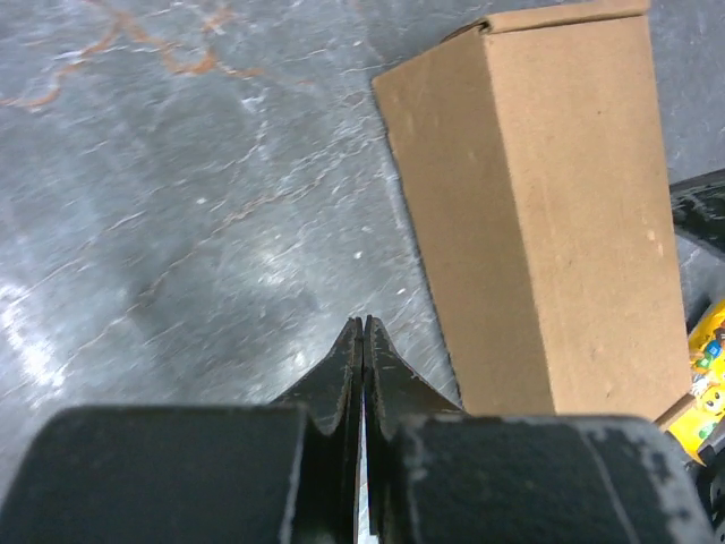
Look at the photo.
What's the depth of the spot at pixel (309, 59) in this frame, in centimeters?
About 16.5 centimeters
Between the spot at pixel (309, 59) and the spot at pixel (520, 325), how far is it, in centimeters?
About 12.6 centimeters
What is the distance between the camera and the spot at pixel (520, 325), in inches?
About 6.4 inches
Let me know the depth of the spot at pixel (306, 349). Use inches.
About 6.8 inches
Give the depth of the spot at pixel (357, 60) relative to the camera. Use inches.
About 6.8 inches
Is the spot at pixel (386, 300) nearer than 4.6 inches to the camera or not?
No
